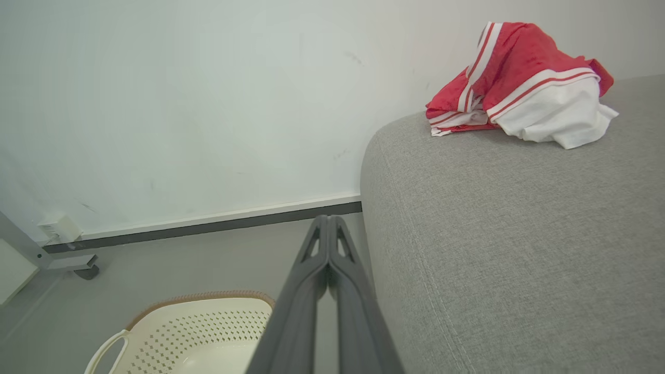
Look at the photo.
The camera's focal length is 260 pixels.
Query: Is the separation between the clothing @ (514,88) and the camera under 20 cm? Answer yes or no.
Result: No.
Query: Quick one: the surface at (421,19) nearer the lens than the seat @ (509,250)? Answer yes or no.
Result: No.
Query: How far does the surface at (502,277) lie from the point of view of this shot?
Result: 19.3 cm.
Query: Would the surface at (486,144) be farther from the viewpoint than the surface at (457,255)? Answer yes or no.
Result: Yes.
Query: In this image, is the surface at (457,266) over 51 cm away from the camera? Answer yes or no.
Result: No.
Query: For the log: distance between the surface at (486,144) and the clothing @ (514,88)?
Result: 6.7 cm.
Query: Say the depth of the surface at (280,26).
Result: 51.4 cm.
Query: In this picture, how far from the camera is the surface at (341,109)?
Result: 61.7 cm.
